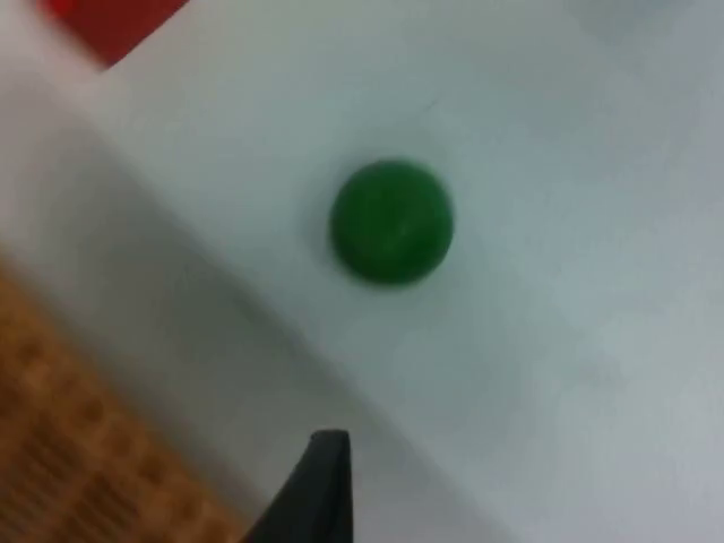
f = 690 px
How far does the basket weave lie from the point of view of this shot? 24.9 centimeters
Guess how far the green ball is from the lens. 24.1 centimeters
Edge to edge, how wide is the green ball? 4.4 centimeters
